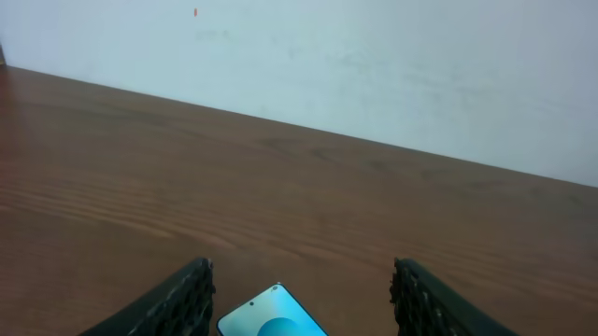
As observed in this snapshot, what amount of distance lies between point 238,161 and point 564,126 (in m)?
0.666

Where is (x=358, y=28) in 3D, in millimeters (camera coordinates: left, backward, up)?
(-99, -529, 246)

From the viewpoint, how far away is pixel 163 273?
0.271m

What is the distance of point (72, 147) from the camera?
39.9 centimetres

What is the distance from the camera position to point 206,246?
12.08 inches

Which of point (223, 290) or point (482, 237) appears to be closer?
point (223, 290)

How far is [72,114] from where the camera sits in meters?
0.468

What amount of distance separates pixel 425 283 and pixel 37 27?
2.405ft

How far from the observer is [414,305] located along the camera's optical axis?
79 millimetres

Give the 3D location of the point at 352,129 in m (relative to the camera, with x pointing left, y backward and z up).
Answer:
(-0.105, -0.624, 0.081)

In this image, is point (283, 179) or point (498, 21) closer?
point (283, 179)

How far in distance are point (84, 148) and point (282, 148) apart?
28.3cm

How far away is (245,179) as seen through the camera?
1.377ft

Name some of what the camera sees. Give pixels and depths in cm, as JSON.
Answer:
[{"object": "phone", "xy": [273, 318], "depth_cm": 24.6}]

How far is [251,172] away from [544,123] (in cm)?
60.8

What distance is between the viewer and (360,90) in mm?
583

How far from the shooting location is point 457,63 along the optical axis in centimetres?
56.0

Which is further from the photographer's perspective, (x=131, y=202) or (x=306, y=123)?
(x=306, y=123)
